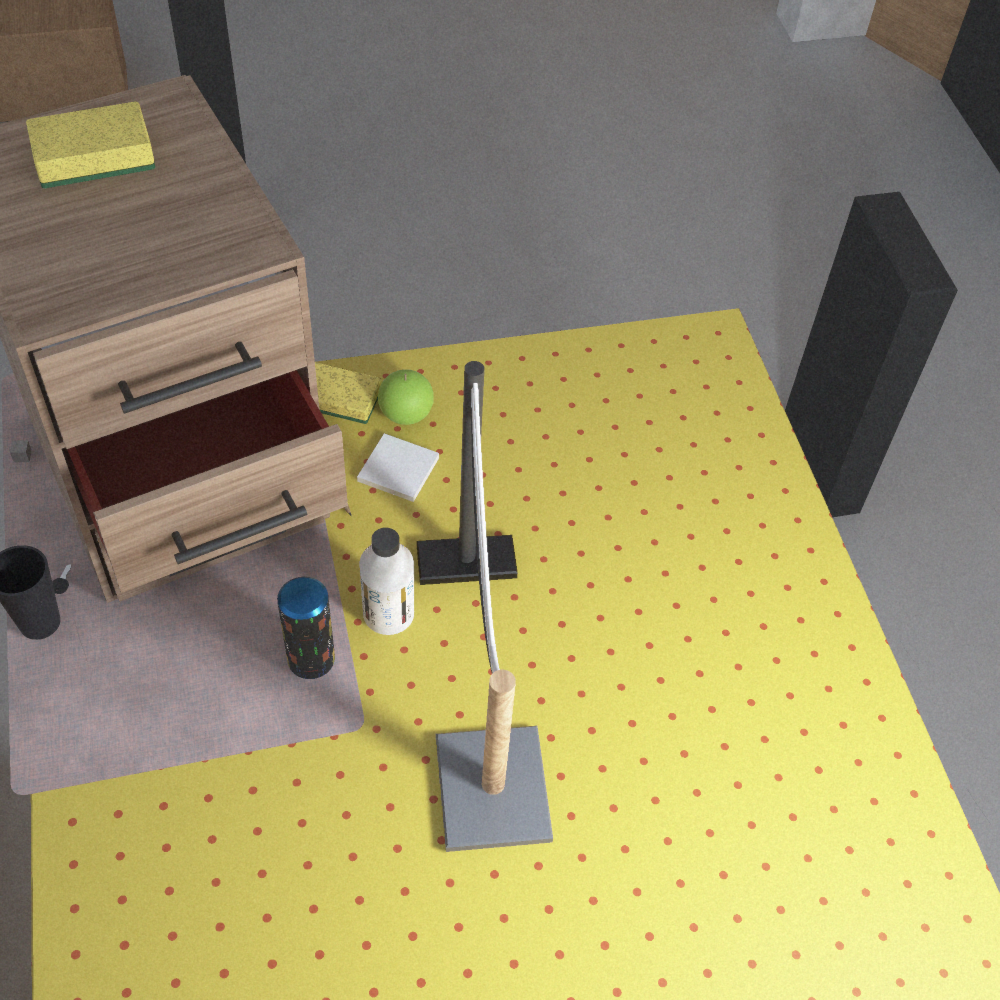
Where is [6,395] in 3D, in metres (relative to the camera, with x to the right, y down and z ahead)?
(-0.634, -0.134, 1.709)

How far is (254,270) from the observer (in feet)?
4.145

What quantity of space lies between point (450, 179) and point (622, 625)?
2.119 meters

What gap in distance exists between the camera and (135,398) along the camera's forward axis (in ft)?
4.105

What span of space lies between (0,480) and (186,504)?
5.378 feet

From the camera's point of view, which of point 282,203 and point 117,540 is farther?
point 282,203

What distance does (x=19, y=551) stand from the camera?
1.447 meters

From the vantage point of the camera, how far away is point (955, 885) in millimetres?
1371

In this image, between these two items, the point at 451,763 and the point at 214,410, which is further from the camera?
the point at 214,410

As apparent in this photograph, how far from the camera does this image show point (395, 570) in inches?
56.46

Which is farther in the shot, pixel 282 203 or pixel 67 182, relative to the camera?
pixel 282 203

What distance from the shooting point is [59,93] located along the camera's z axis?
343.4 centimetres

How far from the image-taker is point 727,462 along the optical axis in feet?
5.560

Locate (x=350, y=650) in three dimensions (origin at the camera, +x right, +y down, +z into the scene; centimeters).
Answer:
(-16.9, 17.0, 150.6)

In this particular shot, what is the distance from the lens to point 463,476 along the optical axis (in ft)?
4.722

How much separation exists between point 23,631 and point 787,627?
86.8 cm

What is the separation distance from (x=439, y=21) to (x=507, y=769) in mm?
2931
